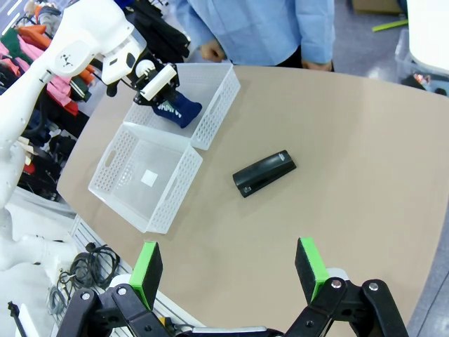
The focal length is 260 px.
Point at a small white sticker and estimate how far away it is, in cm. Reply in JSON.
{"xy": [150, 177], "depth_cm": 64.5}
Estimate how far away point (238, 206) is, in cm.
49.9
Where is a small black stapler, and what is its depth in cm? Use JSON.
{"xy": [255, 177], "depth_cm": 45.8}
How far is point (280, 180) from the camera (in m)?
0.480
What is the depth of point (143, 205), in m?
0.622
